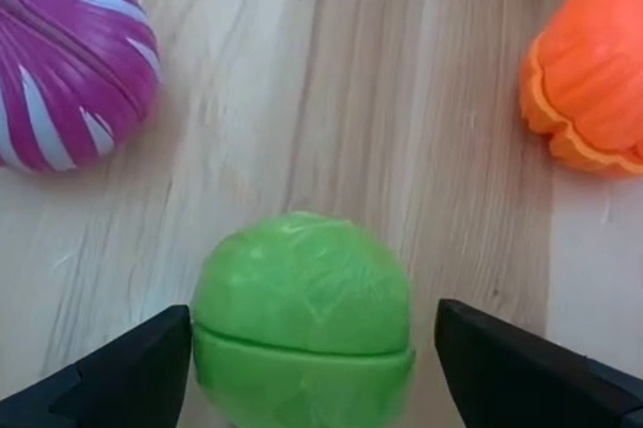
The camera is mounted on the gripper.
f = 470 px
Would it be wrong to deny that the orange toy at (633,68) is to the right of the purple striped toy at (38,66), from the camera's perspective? yes
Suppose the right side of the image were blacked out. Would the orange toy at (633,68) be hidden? yes
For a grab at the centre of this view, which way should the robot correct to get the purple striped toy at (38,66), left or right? left
